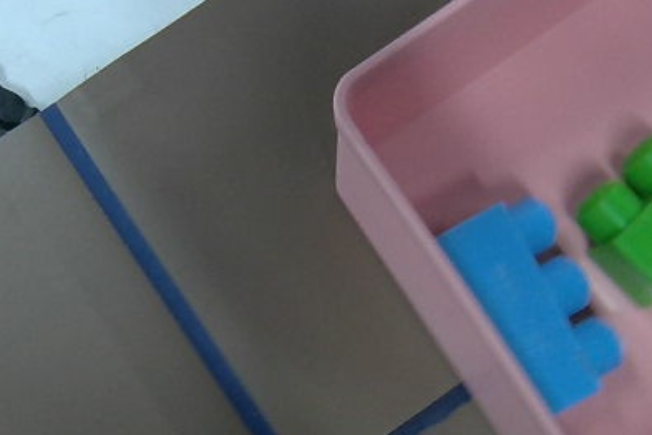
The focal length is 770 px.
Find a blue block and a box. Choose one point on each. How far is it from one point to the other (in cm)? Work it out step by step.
Blue block: pixel (533, 299), depth ≈ 35.7 cm
Box: pixel (627, 30), depth ≈ 37.7 cm
Gap across the image ≈ 14.3 cm
Depth gap = 37.7 - 35.7 = 2.0 cm
Total distance = √(gap across the image² + depth gap²) = √(14.3² + 2.0²) = 14.4 cm
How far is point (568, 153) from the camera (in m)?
0.374
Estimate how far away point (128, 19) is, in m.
0.507
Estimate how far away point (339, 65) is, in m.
0.391
